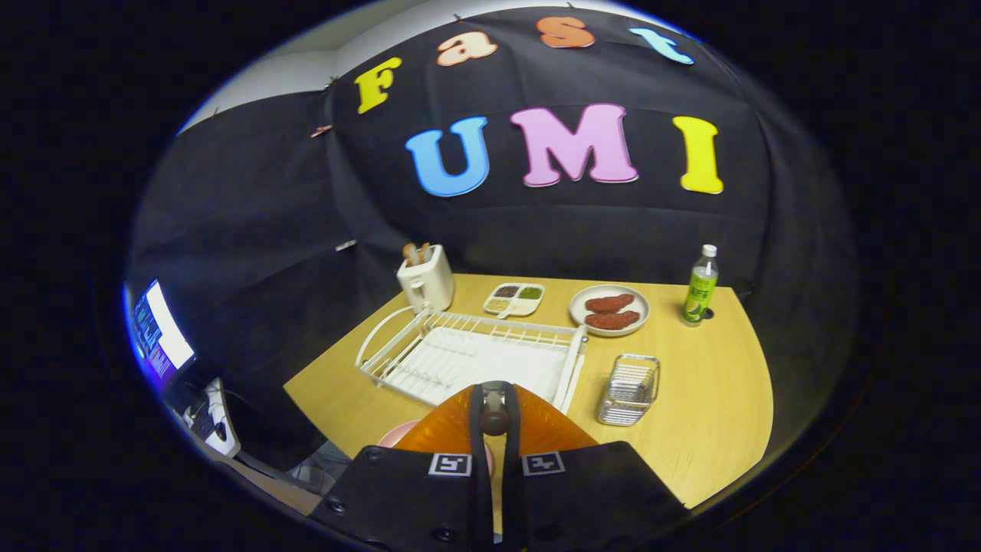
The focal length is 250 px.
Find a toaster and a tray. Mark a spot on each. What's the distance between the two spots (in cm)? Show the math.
Toaster: pixel (425, 279), depth ≈ 66.1 cm
Tray: pixel (514, 299), depth ≈ 72.1 cm
Gap across the image ≈ 25.2 cm
Depth gap = 72.1 - 66.1 = 6.0 cm
Distance = sqrt(gap across the image^2 + depth gap^2) = sqrt(25.2^2 + 6.0^2) = 25.9 cm
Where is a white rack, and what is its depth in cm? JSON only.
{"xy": [467, 355], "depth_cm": 52.5}
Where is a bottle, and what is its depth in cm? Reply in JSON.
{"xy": [700, 286], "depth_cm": 41.3}
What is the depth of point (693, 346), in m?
0.412
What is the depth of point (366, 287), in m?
1.149
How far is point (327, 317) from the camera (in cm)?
97.9
